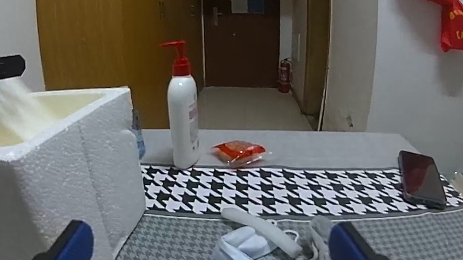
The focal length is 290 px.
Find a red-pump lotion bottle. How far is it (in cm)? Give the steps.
Location: (184, 113)
Edges: (167, 106), (197, 103)
Size in pixels = √((197 - 167)² + (106 - 103)²) = 30 px
Actual size ≈ 4.6 cm
Depth = focal length × actual size / size in pixels = 290 × 4.6 / 30 = 44.5 cm
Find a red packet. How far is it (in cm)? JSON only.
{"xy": [239, 152], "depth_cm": 45.9}
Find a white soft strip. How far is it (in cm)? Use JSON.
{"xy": [261, 229], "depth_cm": 29.7}
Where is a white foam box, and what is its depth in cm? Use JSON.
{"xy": [43, 178], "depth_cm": 17.2}
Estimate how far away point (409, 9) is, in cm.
101.3
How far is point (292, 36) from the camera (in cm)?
346.7
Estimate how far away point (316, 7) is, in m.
2.388
